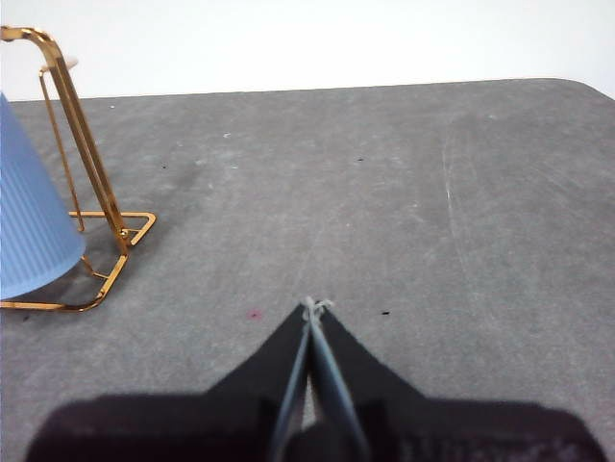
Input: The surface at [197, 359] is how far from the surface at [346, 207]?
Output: approx. 19.6 cm
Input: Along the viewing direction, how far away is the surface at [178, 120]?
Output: approx. 60.7 cm
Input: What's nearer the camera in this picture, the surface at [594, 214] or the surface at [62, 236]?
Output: the surface at [62, 236]
